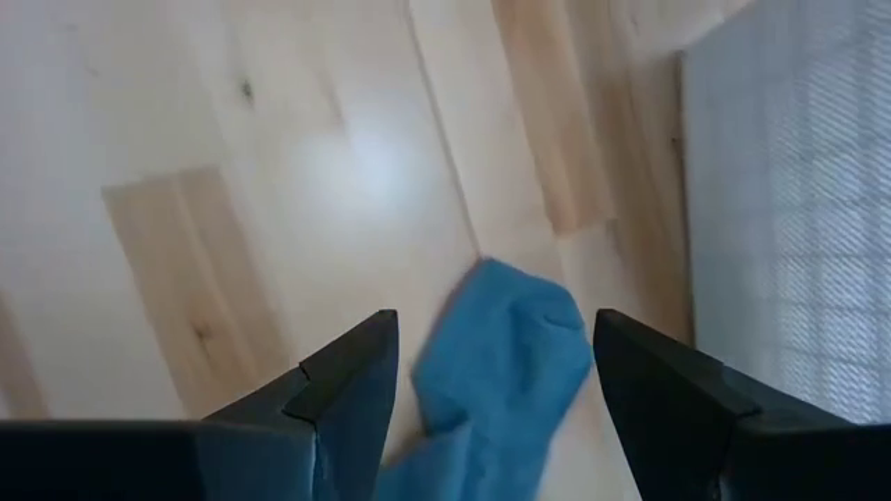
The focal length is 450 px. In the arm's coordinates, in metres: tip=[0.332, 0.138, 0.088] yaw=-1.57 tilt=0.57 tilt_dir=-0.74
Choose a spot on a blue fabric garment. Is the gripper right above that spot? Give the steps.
Blue fabric garment: at (501, 365)
Where the gripper would land: (389, 304)
Gap right in the picture ≈ 0.053 m
Gap up in the picture ≈ -0.029 m
Picture right, in the arm's axes = (cos(yaw), sin(yaw)) = (cos(-1.57), sin(-1.57)) = (0.001, -1.000)
Picture up, in the arm's axes = (-sin(yaw), cos(yaw)) = (1.000, 0.001)
Move = gap right × picture right + gap up × picture up = 0.053 × (0.001, -1.000) + (-0.029) × (1.000, 0.001) = (-0.029, -0.053) m
New position = tip + move = (0.332, 0.138) + (-0.029, -0.053) = (0.303, 0.085) m
Distance to move = √((-0.029)² + (-0.053)²) = 0.060 m
Lined up (within 0.02 m)? 0.060 ≥ 0.02, so no
